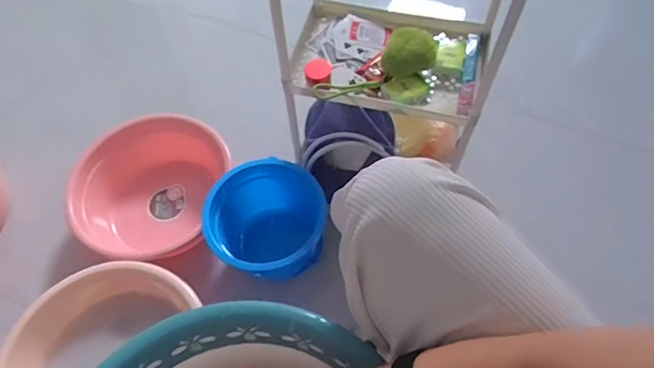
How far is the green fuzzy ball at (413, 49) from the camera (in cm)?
71.2
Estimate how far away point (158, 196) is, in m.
0.869
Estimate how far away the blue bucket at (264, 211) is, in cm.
82.5
